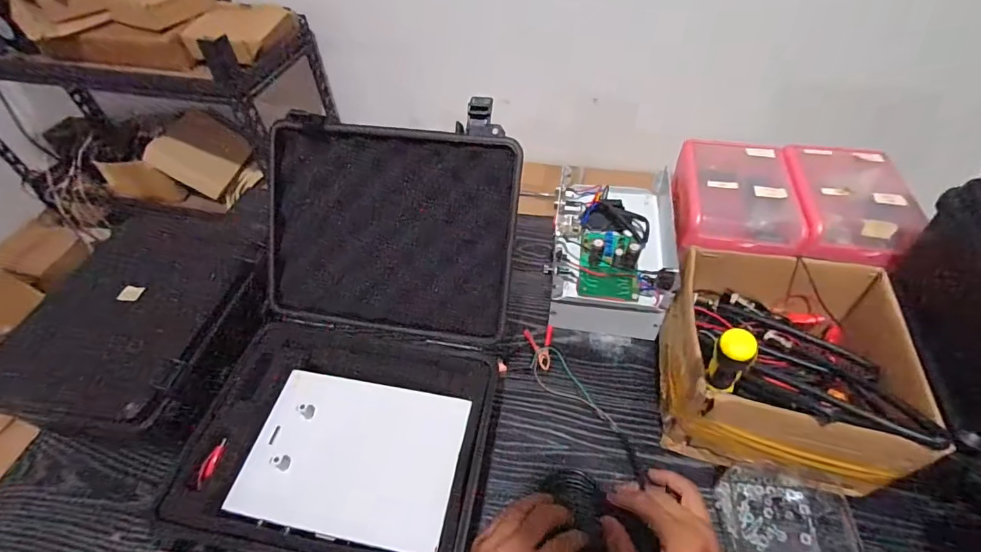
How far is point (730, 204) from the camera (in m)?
0.56
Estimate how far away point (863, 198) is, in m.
0.54
